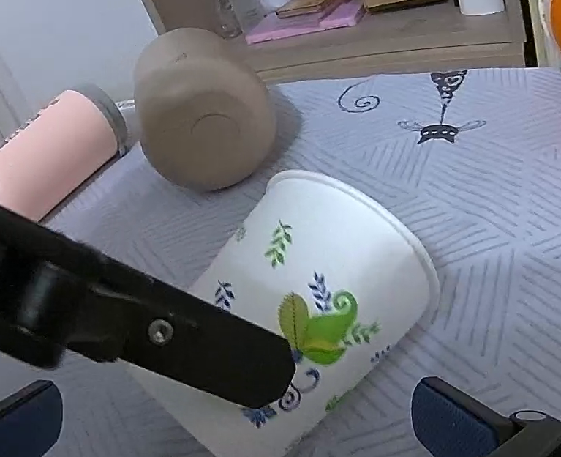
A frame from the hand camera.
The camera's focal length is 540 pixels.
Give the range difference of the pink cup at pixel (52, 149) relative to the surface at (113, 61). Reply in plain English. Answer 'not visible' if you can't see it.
Around -911 mm, I think.
